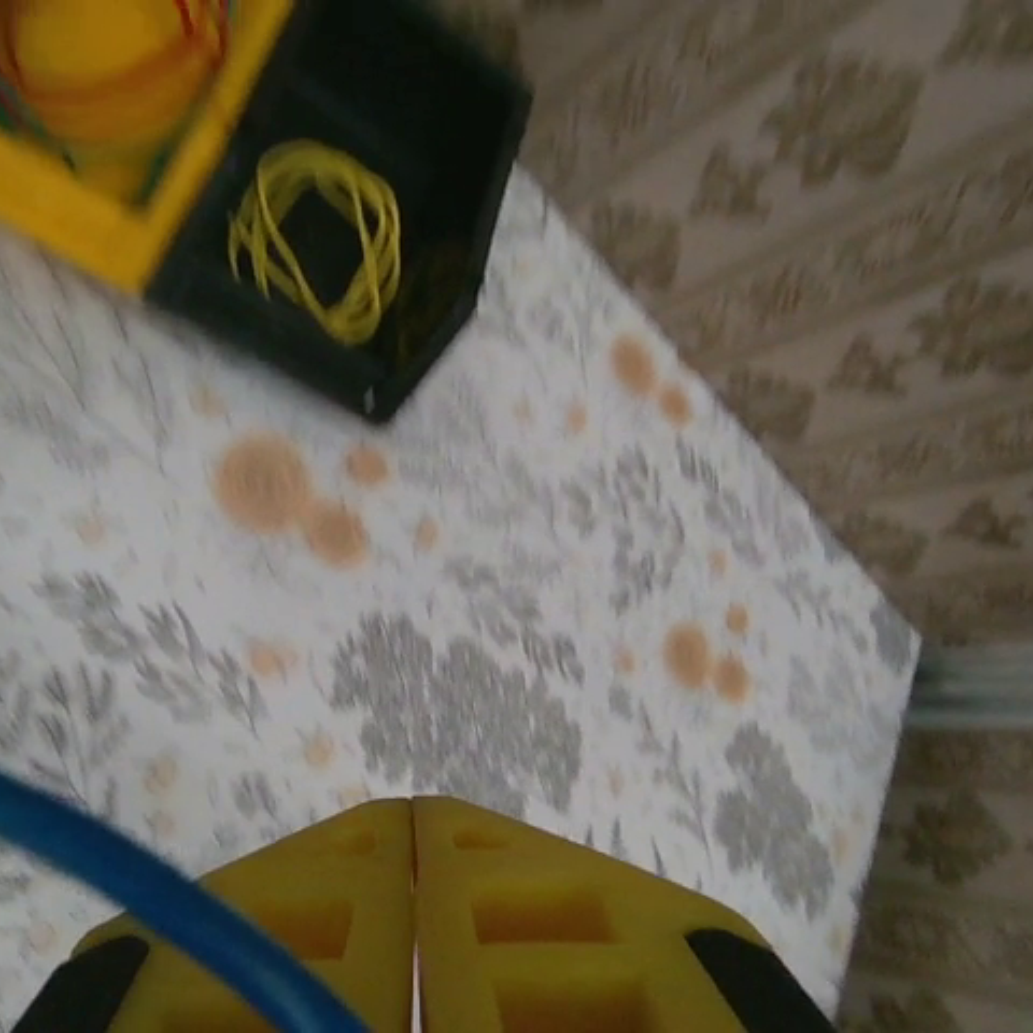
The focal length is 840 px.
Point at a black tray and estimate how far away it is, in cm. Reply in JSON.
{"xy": [418, 130], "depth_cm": 43.9}
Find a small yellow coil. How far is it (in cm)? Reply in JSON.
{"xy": [321, 239], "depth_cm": 41.5}
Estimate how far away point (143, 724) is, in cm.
33.2
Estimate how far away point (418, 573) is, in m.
0.414
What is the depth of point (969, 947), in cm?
53.0
